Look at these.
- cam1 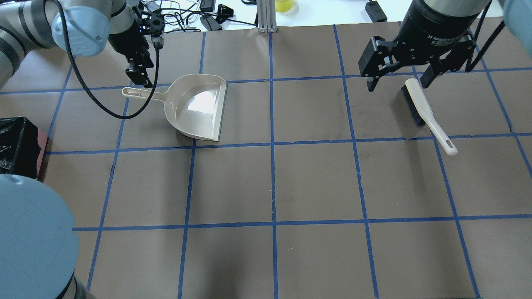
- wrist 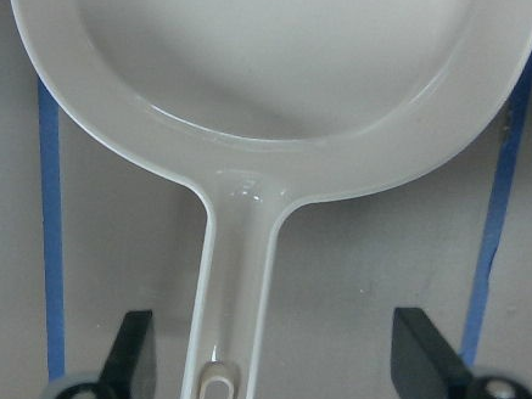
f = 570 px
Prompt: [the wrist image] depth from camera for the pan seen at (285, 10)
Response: 27.4 cm

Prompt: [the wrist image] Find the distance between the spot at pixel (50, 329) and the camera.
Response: 31.9 cm

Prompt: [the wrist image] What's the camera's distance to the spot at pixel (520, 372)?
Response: 34.6 cm

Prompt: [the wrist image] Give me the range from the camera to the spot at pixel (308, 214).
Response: 30.9 cm

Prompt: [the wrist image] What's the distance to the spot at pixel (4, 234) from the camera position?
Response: 30.1 cm

